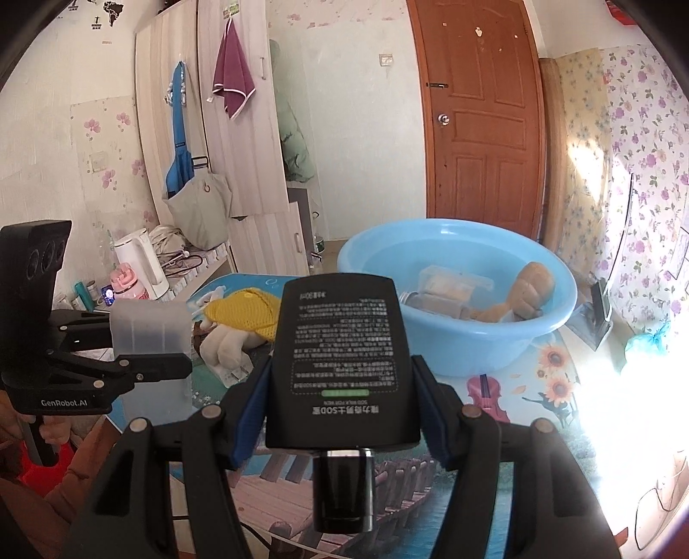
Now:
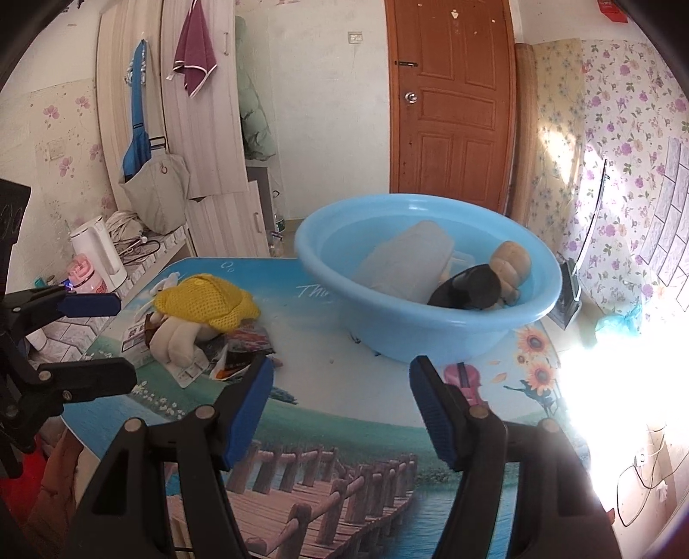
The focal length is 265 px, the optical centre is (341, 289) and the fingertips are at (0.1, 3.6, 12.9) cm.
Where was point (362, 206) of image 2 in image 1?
[399, 230]
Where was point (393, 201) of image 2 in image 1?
[426, 225]
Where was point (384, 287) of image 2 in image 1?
[416, 302]
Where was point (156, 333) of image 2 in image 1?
[206, 338]
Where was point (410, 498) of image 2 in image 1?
[427, 494]
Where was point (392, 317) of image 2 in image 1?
[422, 330]
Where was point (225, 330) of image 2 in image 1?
[271, 338]
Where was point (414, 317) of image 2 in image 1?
[441, 330]
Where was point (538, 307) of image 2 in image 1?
[552, 320]
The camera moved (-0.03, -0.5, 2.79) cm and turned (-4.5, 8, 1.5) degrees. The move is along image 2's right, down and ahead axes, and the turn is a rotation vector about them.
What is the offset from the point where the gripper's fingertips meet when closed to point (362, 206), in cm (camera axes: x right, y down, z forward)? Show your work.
Same point in image 1: (399, 230)
Lens distortion: small
Without the rotation = (399, 230) rotated by (4.5, -8, -1.5) degrees = (360, 208)
Shift in x = 360 - 362 = -2 px, too small to triangulate
Depth ~ 31.7 cm
Right of the camera ~ 2.6 cm
Down from the camera ~ -10.4 cm
Offset = (right, down, depth) - fingertips = (2.6, -10.4, 31.7) - (0.1, 3.6, 12.9) = (2.5, -14.0, 18.8) cm
If I closed now, would that point be between the fingertips? no
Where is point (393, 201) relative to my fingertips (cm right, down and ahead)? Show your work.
Same point in image 1: (426, 225)
Lens distortion: small
Without the rotation = (426, 225) rotated by (4.5, -8, -1.5) degrees = (386, 203)
Shift in x = 386 - 393 = -7 px, too small to triangulate
Depth ~ 32.9 cm
Right of the camera ~ 6.8 cm
Down from the camera ~ -11.7 cm
Offset = (right, down, depth) - fingertips = (6.8, -11.7, 32.9) - (0.1, 3.6, 12.9) = (6.7, -15.3, 20.0) cm
If I closed now, would that point be between the fingertips? no
